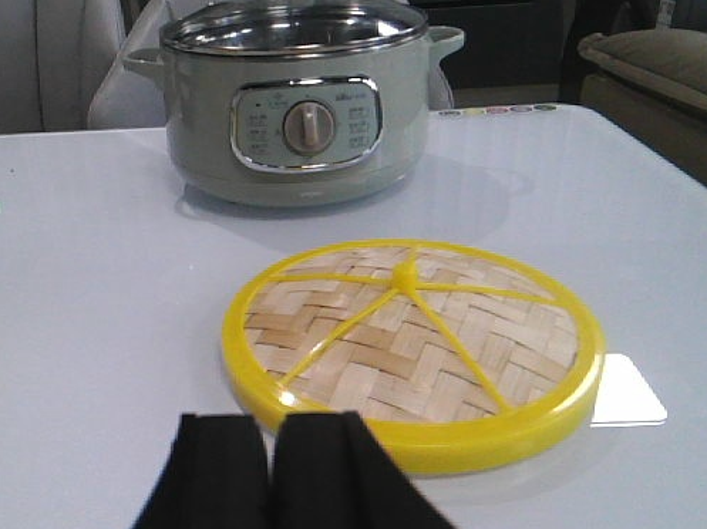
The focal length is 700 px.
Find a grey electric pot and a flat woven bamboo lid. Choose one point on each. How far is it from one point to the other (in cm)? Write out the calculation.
Grey electric pot: pixel (295, 94), depth ≈ 54.0 cm
Flat woven bamboo lid: pixel (410, 354), depth ≈ 37.0 cm
Difference in the image plane ≈ 18.9 cm
Depth difference = 54.0 - 37.0 = 17.0 cm
Total distance = √(difference in the image plane² + depth difference²) = √(18.9² + 17.0²) = 25.4 cm
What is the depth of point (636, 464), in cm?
34.0
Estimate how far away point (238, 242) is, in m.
0.576
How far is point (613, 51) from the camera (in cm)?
147.9
